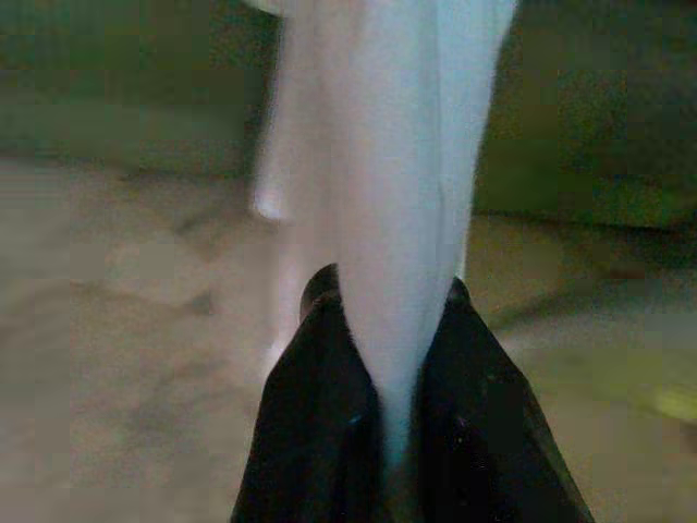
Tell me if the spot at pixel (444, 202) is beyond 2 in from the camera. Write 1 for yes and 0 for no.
1
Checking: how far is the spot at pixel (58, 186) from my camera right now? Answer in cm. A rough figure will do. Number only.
78
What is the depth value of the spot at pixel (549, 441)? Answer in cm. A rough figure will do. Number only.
6
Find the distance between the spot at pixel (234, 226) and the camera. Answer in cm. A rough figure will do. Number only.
81
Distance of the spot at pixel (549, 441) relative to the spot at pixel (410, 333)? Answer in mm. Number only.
23
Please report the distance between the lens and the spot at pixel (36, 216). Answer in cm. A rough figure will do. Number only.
75
